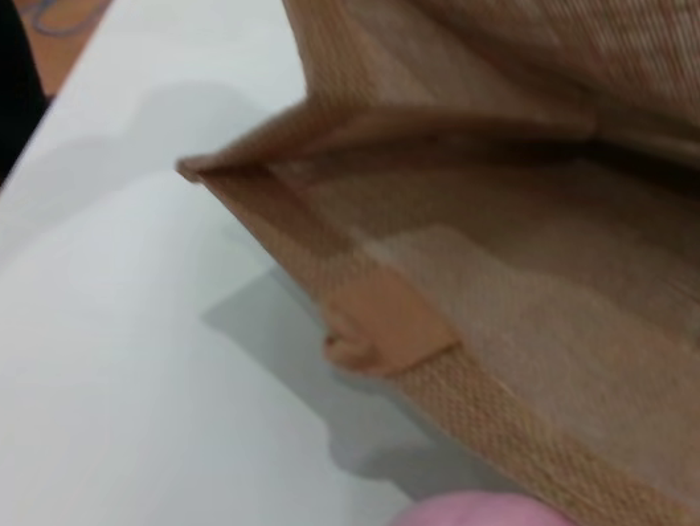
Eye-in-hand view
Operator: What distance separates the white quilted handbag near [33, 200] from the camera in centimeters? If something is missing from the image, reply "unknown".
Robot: unknown
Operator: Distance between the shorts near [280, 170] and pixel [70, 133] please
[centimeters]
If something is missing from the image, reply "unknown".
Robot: unknown
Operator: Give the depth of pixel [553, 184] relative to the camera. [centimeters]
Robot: 32.2 cm
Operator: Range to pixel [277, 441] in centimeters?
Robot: 25.5 cm
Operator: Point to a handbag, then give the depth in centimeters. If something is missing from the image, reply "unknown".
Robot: [552, 362], 24.9 cm
